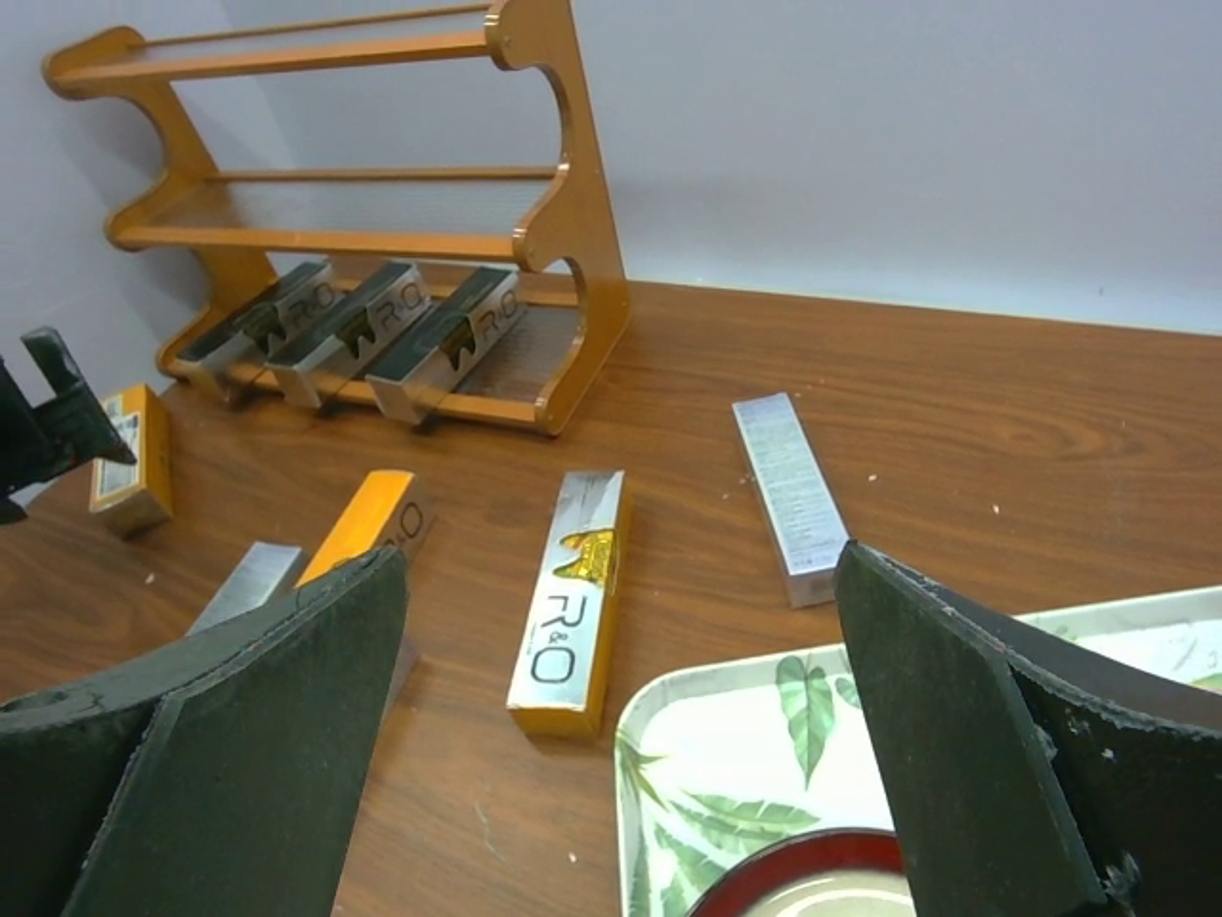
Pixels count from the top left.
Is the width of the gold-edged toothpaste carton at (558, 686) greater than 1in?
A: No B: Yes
B
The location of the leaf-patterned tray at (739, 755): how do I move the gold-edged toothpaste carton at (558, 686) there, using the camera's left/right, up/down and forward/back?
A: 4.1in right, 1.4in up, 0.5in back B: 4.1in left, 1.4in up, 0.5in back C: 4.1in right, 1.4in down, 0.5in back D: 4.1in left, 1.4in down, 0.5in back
C
